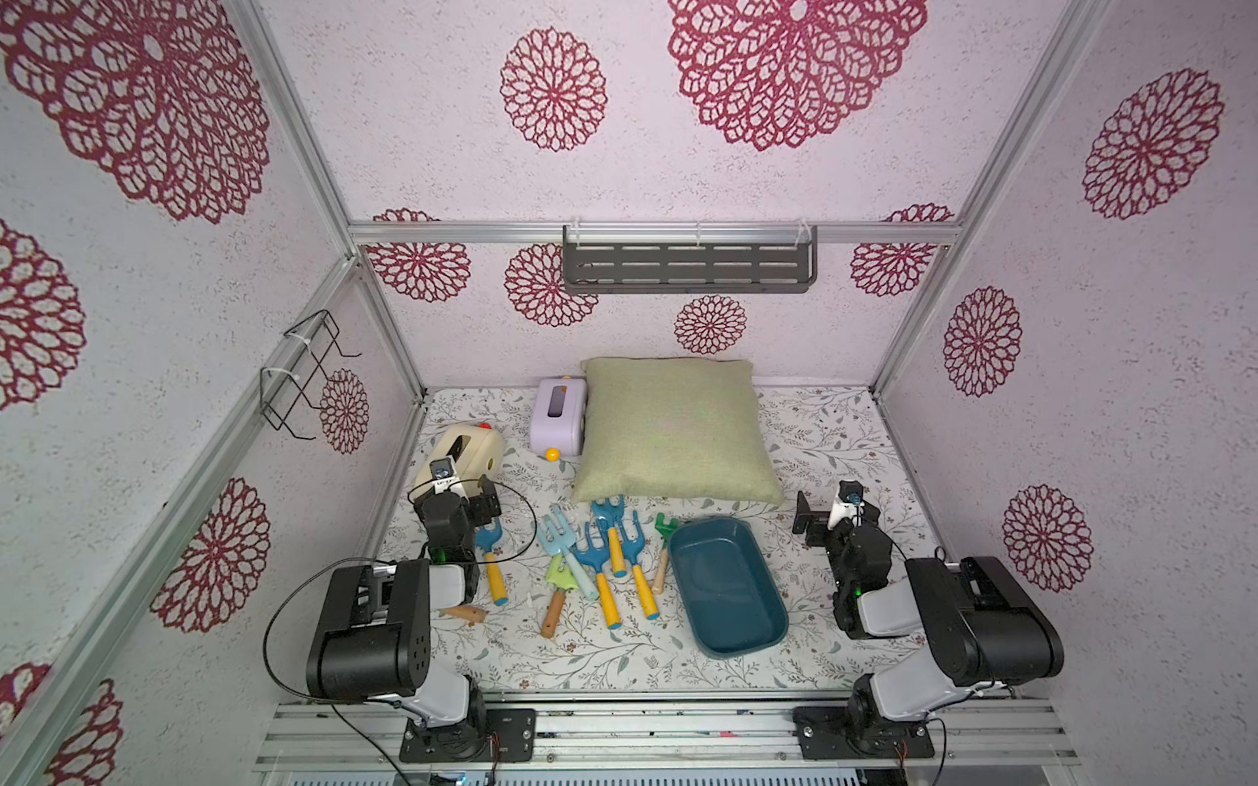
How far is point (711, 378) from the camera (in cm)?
107.7
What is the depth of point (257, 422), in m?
0.70
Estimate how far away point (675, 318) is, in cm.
114.4
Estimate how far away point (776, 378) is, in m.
1.27
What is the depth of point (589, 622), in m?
0.87
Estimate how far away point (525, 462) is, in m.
1.09
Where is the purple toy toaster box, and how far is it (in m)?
(557, 429), 1.048 m
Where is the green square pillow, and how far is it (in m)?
(668, 427), 0.982 m
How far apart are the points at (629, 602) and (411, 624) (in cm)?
49.4
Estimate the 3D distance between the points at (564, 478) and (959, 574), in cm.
73.3
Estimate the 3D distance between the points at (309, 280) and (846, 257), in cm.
104.0
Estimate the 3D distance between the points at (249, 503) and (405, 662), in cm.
47.2
